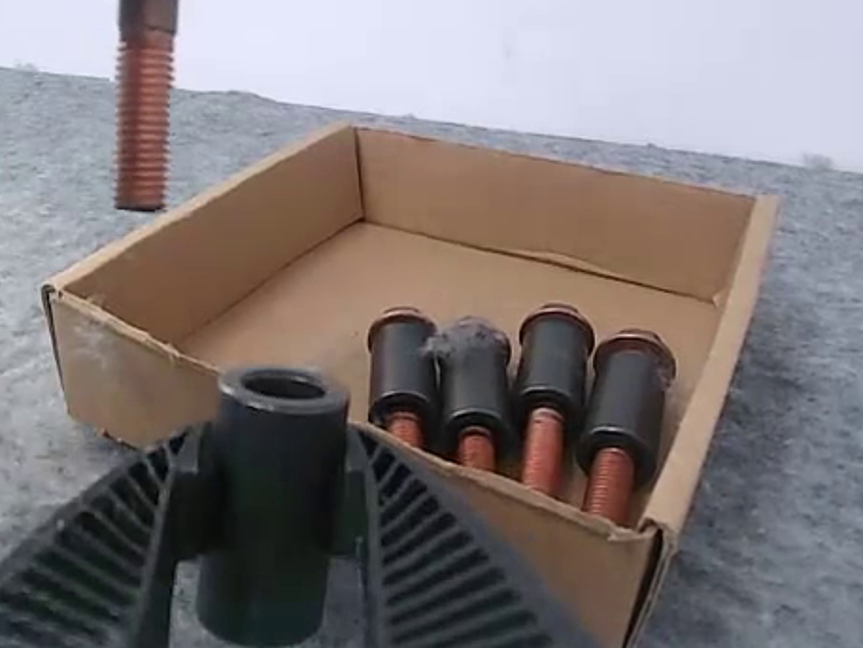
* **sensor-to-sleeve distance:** 0.11 m
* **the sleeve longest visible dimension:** 0.04 m
